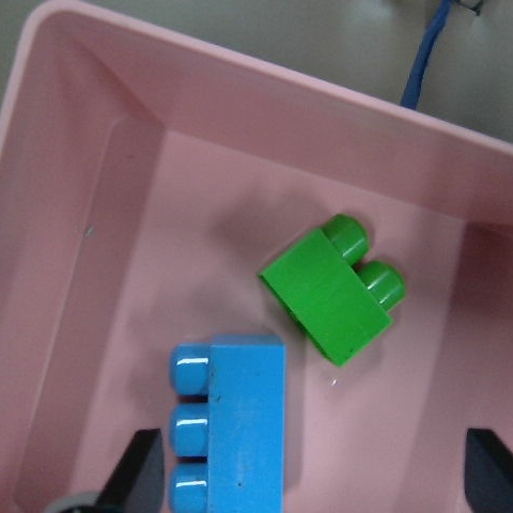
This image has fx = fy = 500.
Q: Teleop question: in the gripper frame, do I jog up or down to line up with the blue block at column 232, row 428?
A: Down.
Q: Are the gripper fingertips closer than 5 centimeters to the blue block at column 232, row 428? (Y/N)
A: N.
